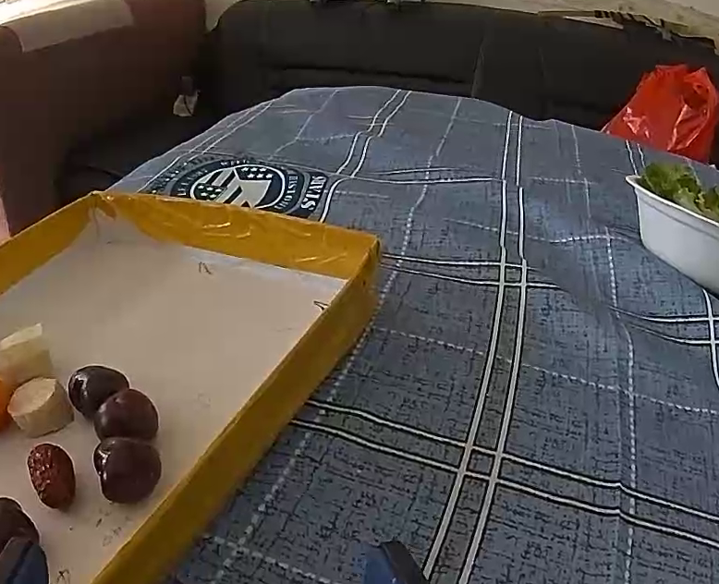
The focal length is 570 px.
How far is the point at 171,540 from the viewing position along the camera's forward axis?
0.171 meters

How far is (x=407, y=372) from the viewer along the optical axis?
292mm

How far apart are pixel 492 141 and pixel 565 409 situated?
0.425 metres

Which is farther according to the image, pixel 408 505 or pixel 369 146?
pixel 369 146

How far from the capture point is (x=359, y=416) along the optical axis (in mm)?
262

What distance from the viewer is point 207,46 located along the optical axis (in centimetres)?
166.5

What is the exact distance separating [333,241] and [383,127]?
0.339 metres

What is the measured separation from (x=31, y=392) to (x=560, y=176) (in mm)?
505

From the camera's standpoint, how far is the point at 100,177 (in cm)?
131.7

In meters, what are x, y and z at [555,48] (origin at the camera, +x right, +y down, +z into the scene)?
(0.569, -0.671, 1.396)

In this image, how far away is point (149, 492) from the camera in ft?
0.669

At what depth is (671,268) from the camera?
36.6 cm

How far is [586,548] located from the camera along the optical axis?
20.5 cm

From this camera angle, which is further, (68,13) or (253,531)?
(68,13)

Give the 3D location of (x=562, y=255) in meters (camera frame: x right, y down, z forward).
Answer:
(0.153, -0.032, 0.407)

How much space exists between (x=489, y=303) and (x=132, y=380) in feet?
0.709

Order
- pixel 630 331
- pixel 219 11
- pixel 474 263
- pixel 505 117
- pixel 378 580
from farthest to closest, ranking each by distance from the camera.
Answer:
pixel 219 11 > pixel 505 117 > pixel 474 263 > pixel 630 331 > pixel 378 580

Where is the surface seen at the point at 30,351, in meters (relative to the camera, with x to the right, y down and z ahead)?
(-0.166, 0.026, 0.252)

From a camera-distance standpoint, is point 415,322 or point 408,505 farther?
point 415,322

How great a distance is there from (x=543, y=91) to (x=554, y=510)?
1.414 m

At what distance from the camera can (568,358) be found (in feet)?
1.015

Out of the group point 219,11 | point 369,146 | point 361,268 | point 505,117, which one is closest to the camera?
point 361,268

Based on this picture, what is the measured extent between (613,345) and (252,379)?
206mm
